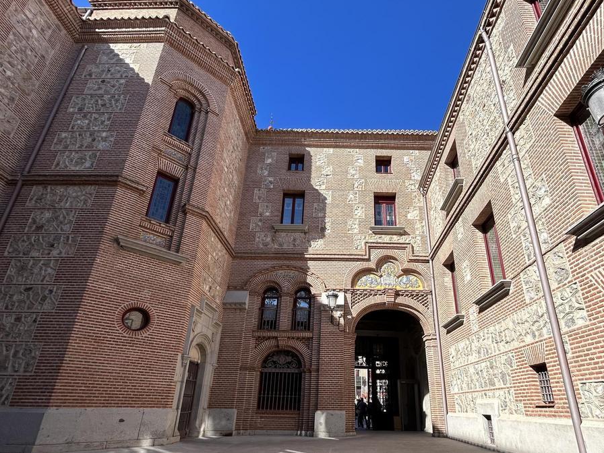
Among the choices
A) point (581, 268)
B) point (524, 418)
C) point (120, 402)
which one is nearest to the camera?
point (581, 268)

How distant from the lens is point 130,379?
28.7 ft

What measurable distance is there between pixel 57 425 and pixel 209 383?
14.5ft

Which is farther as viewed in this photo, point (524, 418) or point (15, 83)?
point (15, 83)

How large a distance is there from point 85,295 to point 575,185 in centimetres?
987

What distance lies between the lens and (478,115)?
28.2 feet

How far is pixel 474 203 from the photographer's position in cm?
862

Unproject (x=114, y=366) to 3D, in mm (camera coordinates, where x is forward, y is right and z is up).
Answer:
(8623, -4185, -3161)

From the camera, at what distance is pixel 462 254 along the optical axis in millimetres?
9457

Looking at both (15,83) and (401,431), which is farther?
(401,431)

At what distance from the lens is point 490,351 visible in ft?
24.8

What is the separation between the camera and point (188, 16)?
42.9ft

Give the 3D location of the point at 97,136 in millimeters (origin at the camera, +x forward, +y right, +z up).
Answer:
(10832, -5710, 2544)

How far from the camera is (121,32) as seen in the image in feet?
40.8

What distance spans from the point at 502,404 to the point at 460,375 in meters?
2.77

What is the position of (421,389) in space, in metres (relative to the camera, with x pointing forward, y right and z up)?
(13.78, 4.76, -6.46)

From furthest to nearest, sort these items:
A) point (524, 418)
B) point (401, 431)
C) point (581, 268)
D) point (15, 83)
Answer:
point (401, 431)
point (15, 83)
point (524, 418)
point (581, 268)

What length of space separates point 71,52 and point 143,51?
2.36m

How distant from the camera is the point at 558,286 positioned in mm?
5163

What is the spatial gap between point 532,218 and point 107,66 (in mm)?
12769

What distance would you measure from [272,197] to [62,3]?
8880 mm

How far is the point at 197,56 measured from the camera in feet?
41.6

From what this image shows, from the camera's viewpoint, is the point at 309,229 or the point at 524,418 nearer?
the point at 524,418
